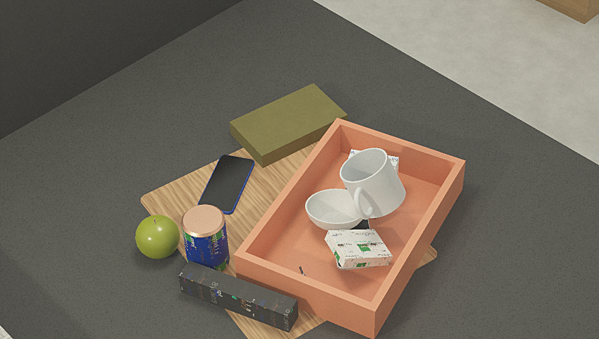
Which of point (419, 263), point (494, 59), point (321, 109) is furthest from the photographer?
point (494, 59)

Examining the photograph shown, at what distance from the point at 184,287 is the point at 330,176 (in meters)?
0.37

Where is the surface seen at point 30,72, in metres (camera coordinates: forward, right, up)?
(1.997, -0.527, 0.190)

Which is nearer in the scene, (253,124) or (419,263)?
(419,263)

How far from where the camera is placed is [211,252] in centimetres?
171.8

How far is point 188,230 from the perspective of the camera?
66.68 inches

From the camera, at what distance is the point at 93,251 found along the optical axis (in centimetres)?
181.4

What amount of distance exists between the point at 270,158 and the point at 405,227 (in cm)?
30.0

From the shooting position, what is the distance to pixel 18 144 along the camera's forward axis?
6.621 ft

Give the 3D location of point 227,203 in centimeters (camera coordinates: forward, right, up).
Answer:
(187.4, -13.2, -6.3)

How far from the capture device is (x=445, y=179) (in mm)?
1876

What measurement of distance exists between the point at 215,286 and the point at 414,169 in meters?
0.45

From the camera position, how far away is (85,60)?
82.12 inches

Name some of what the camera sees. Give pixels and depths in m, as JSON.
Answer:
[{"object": "phone", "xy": [227, 183], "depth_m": 1.911}]

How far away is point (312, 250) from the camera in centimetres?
179.5

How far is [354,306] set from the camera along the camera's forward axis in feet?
5.33

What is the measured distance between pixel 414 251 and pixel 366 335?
166mm

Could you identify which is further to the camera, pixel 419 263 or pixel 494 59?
pixel 494 59
